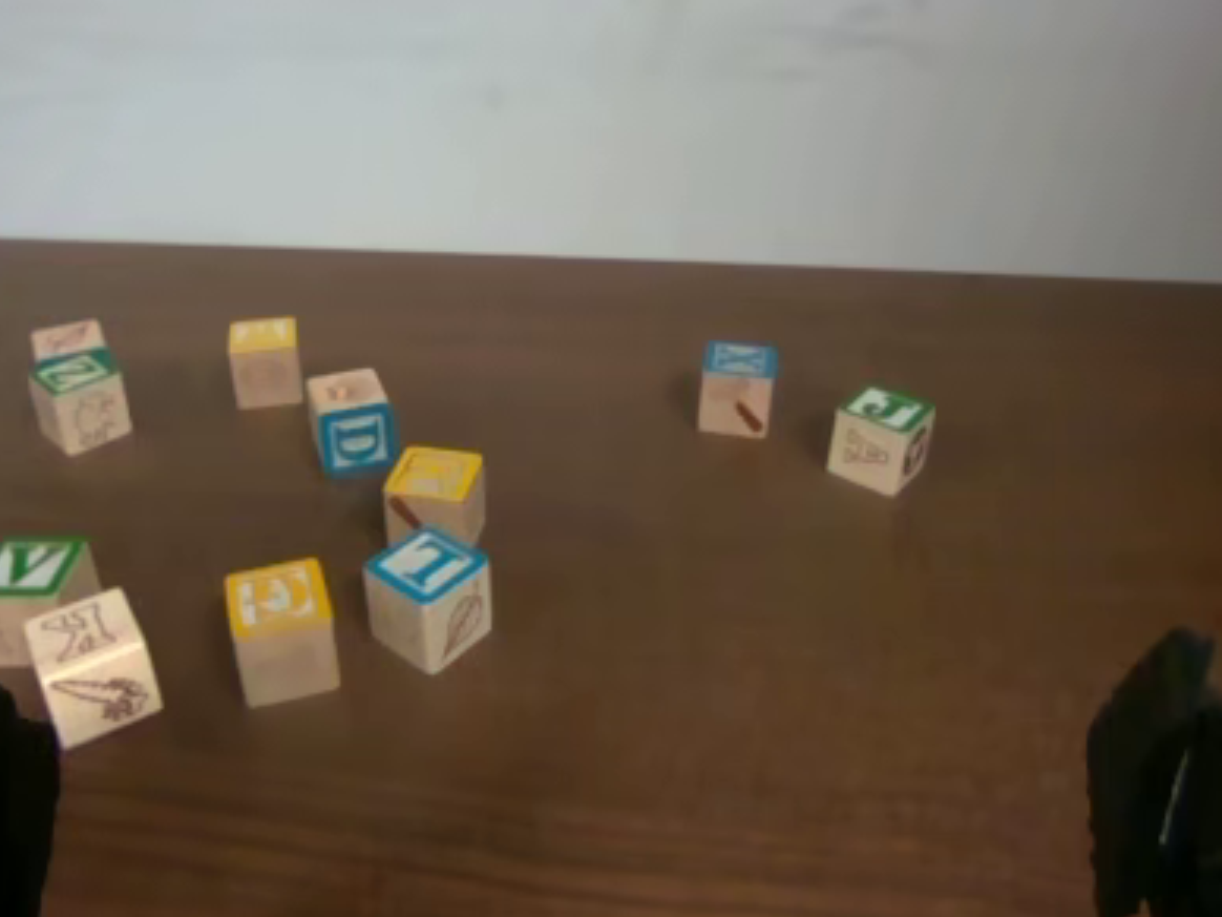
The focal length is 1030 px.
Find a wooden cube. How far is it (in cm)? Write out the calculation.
Pixel: (86, 647)
Edge pixels: (72, 606), (113, 728)
Apparent size = √((113 - 72)² + (728 - 606)²) = 129 px
Physical size ≈ 4.0 cm
Distance from the camera = focal length · physical size / apparent size = 1030 · 4.0 / 129 = 31.9 cm
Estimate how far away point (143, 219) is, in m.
0.656
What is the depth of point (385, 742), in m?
0.312
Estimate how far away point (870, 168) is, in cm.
59.5
